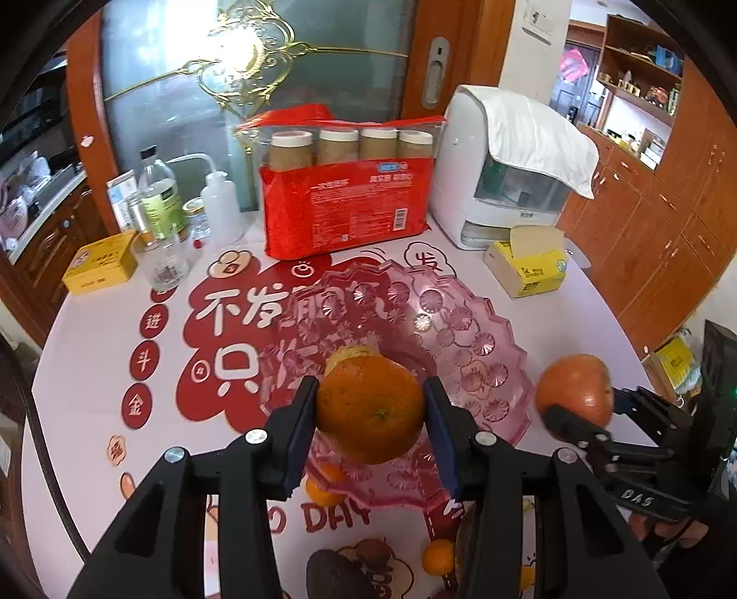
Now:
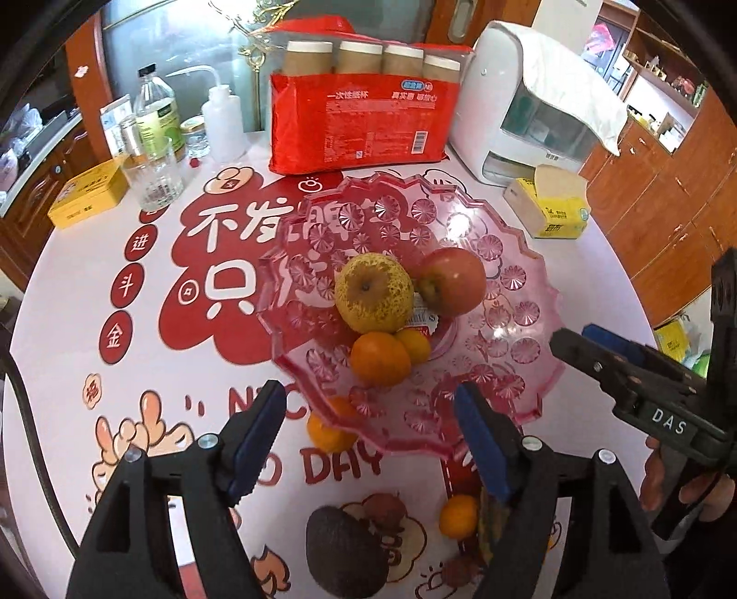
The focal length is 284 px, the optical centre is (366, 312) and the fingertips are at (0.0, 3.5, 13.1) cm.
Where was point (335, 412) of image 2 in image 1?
[327, 479]
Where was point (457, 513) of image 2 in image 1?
[439, 554]
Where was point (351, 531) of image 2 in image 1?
[343, 568]
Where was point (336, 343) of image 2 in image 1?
[327, 424]
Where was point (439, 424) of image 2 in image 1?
[418, 481]
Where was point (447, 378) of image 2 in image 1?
[426, 442]
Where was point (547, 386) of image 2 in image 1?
[515, 439]
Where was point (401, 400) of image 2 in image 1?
[385, 465]
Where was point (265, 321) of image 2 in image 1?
[268, 400]
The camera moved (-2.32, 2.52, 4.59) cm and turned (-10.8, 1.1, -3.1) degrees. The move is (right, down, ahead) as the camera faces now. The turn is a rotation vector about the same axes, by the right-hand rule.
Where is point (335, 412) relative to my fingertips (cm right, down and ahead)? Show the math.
In image 1: (327, 479)
Lens distortion: too large to triangulate
Depth by eye ≈ 16.2 cm
Right of the camera ≈ -1.9 cm
Down from the camera ≈ 6.0 cm
Offset = (right, down, depth) − fingertips = (-1.9, 6.0, 16.2) − (0.0, 3.5, 13.1) = (-1.9, 2.5, 3.1) cm
Between the fingers? no
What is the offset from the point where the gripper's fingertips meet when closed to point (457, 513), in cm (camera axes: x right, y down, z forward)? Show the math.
In image 1: (439, 554)
Lens distortion: too large to triangulate
Depth by eye ≈ 17.1 cm
Right of the camera ≈ 7.0 cm
Down from the camera ≈ 15.5 cm
Offset = (right, down, depth) − fingertips = (7.0, 15.5, 17.1) − (0.0, 3.5, 13.1) = (7.0, 12.0, 4.0) cm
Between the fingers? no
